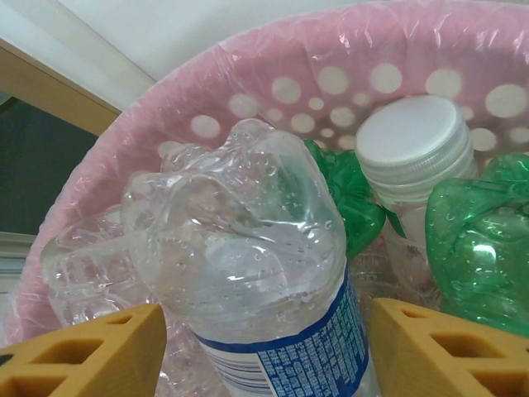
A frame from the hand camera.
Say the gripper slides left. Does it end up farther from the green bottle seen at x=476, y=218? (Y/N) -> Y
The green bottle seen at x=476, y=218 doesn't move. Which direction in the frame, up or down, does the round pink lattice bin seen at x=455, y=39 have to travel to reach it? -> down
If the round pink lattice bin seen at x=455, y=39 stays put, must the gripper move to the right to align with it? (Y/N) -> Y
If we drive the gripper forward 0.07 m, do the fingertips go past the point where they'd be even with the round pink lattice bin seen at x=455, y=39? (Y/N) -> Y
